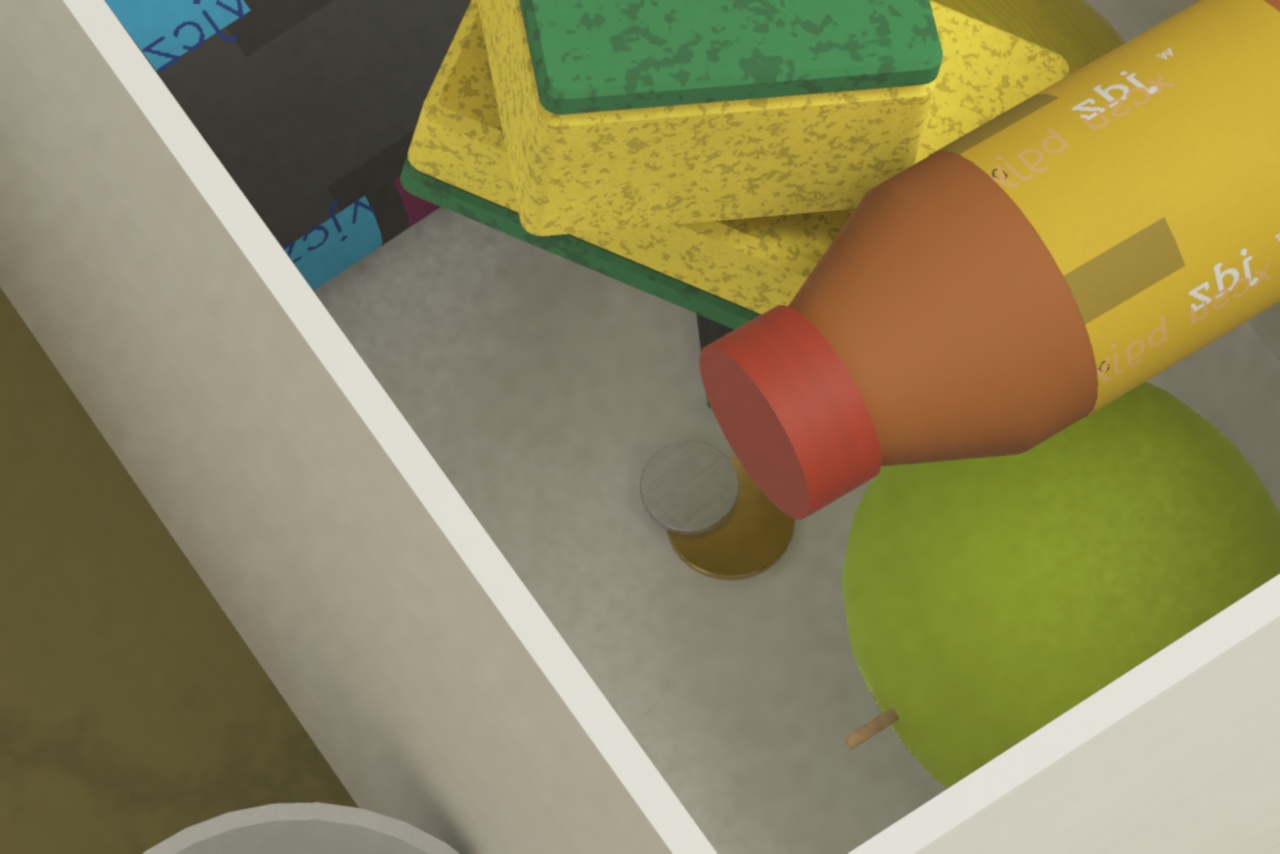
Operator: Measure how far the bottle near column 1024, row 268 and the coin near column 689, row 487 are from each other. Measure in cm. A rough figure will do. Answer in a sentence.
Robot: They're about 20 cm apart.
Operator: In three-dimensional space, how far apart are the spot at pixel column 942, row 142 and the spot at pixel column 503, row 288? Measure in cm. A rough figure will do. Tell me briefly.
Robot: roughly 17 cm
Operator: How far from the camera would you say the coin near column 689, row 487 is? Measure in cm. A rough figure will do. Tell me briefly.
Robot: Roughly 91 cm from the viewpoint.
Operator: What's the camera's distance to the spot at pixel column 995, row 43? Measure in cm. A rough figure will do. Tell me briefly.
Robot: Roughly 79 cm from the viewpoint.
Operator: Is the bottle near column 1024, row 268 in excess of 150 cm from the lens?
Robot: No
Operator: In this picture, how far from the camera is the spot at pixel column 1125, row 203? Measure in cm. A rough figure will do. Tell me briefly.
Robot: 72 cm.
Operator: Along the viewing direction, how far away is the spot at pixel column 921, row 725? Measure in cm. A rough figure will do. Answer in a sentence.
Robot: It's roughly 84 cm from the lens.
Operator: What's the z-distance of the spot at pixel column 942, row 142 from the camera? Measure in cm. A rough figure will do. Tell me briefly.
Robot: Approximately 77 cm.
